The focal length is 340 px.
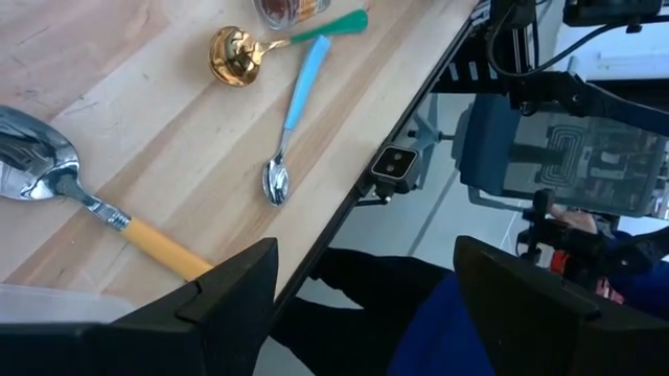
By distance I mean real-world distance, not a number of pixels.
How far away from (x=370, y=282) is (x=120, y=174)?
0.741 m

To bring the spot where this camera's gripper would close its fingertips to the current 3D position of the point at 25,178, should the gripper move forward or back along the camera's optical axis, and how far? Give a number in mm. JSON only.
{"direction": "forward", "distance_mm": 62}

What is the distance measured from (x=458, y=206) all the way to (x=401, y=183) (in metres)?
2.466

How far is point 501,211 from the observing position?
3.450 metres

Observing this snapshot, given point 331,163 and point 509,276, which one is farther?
point 331,163

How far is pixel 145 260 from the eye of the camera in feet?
0.774

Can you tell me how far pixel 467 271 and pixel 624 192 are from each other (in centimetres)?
183.0

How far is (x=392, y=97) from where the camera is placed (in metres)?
0.413

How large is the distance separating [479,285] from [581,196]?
181.6 centimetres

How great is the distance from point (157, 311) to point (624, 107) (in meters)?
0.793

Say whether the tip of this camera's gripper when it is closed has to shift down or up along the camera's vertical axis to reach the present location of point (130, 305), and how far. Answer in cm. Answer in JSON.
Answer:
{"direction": "down", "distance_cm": 6.1}

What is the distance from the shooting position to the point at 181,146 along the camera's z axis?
0.240 m

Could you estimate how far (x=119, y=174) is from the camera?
0.705 ft

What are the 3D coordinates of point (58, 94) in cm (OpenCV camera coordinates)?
(-15.5, -5.4, 18.6)

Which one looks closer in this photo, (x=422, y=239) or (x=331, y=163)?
(x=331, y=163)

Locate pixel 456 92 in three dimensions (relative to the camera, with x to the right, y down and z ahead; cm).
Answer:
(27.2, -22.6, 77.2)

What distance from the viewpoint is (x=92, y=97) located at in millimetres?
197

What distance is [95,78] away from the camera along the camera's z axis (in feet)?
0.644

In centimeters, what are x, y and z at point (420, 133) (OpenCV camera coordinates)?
(45.7, -31.9, 185.7)

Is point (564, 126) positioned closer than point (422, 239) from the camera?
Yes

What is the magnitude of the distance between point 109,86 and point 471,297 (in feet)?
0.741

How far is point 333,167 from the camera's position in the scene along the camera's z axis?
0.361 m

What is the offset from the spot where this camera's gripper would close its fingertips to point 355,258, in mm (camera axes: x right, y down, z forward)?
(43, 172, 855)

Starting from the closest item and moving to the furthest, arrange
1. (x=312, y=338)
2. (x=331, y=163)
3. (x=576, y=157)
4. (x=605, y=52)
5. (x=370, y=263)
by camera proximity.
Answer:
1. (x=331, y=163)
2. (x=312, y=338)
3. (x=370, y=263)
4. (x=576, y=157)
5. (x=605, y=52)

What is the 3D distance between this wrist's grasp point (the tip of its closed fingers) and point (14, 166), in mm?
183

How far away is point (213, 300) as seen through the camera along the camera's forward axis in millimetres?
66

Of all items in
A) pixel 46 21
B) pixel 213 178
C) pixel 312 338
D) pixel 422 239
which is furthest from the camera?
pixel 422 239
